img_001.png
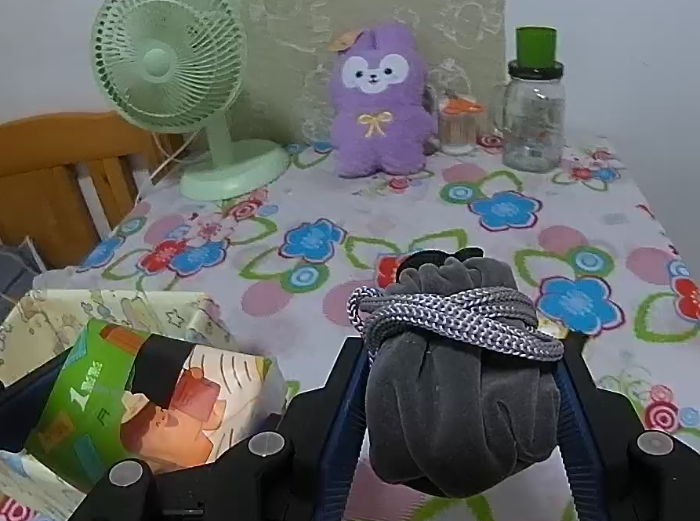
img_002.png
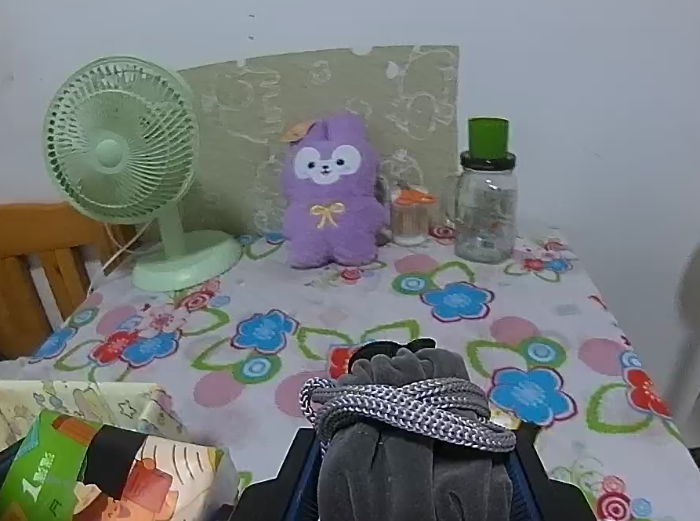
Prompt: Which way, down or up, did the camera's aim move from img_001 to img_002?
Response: up

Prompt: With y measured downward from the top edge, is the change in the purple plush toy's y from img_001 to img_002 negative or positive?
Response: positive

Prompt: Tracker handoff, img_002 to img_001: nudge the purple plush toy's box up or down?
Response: up

